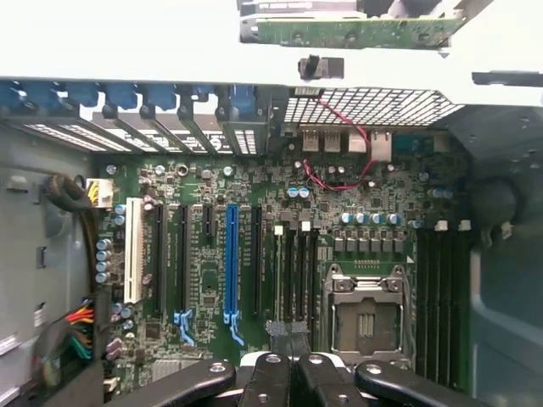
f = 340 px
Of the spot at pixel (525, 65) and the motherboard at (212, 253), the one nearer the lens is the spot at pixel (525, 65).
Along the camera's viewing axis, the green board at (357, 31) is 9.6 inches out.
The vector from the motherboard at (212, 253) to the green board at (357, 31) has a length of 8.2 inches.
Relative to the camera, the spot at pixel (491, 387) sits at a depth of 10.3 inches.
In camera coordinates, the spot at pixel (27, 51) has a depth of 5.4 inches.
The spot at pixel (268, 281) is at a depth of 11.3 inches.
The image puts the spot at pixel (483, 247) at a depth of 10.9 inches.
